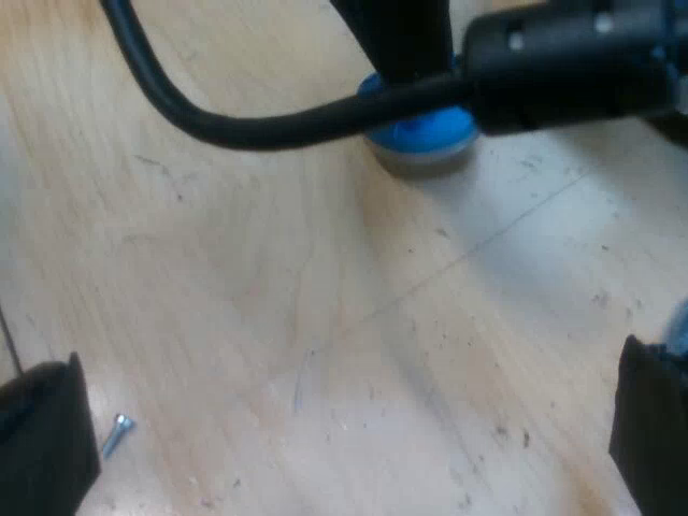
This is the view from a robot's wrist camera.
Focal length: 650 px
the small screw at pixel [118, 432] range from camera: 21 cm
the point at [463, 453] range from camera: 19 cm
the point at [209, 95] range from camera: 28 cm
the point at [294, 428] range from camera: 20 cm
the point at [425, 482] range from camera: 19 cm
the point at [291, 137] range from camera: 13 cm
